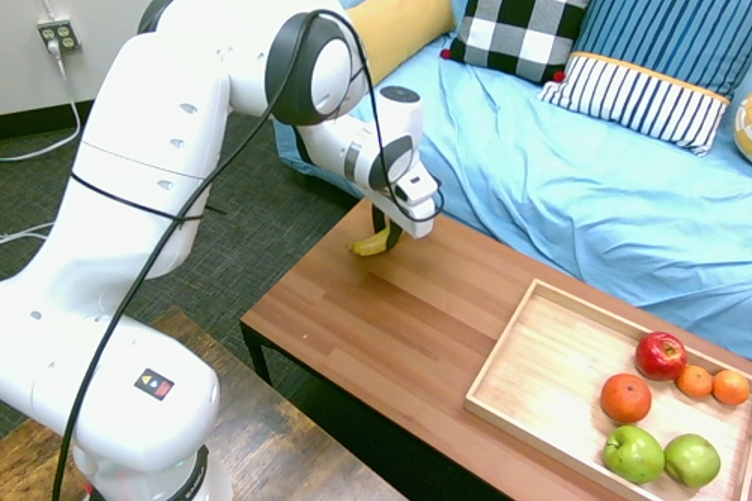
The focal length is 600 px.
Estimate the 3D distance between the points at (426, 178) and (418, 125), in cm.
10.8
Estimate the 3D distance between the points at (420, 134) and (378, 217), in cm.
23.1
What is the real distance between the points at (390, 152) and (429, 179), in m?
0.156
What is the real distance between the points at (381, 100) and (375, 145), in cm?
8.7
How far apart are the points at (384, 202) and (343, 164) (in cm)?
19.8
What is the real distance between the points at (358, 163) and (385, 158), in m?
0.044
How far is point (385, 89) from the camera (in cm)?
98.8
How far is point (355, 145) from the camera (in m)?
0.943
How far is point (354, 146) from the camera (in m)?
0.943
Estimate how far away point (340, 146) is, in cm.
95.0
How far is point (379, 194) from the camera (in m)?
1.136
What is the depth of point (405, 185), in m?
1.044
